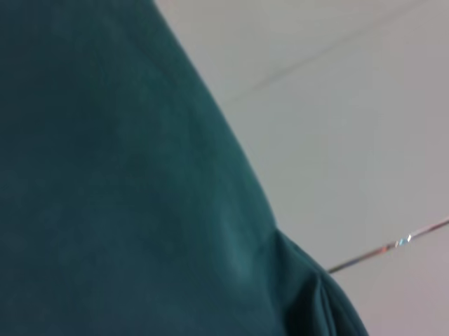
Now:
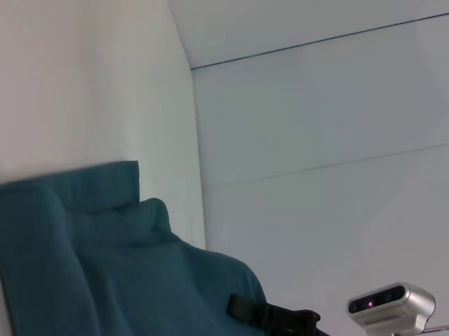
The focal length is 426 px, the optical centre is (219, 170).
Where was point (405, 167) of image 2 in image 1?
[370, 42]
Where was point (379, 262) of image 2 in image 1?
[363, 165]
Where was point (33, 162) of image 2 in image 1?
out of view
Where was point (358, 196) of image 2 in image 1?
[323, 95]
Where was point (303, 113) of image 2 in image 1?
[238, 11]
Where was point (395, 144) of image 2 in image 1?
[353, 16]
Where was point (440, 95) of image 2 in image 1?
out of view
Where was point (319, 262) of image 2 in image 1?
[298, 185]
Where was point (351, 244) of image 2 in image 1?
[329, 154]
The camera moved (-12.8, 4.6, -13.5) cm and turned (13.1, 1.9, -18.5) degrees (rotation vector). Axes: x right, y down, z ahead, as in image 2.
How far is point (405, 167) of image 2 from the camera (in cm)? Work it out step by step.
Same point in image 1: (370, 42)
Lens distortion: small
Corrected for the turn = (370, 42) rotated by (-13.1, -1.9, 18.5) degrees = (367, 192)
Parallax in x = 367 - 405 = -38 px
Pixels from centre = 367 - 219 = 148 px
Depth = (focal length * move right - pixels from centre * move ahead) / parallax = (426 * (-12.8) - 148 * (-13.5)) / (-38) = (-5452.8 - (-1998)) / (-38) = -3454.8 / (-38) = 90.9 cm
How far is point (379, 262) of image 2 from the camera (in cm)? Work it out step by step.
Same point in image 1: (363, 165)
Lens distortion: small
Corrected for the turn = (363, 165) rotated by (-13.1, -1.9, 18.5) degrees = (331, 307)
Parallax in x = 331 - 379 = -48 px
Pixels from centre = 331 - 219 = 112 px
Depth = (focal length * move right - pixels from centre * move ahead) / parallax = (426 * (-12.8) - 112 * (-13.5)) / (-48) = (-5452.8 - (-1512)) / (-48) = -3940.8 / (-48) = 82.1 cm
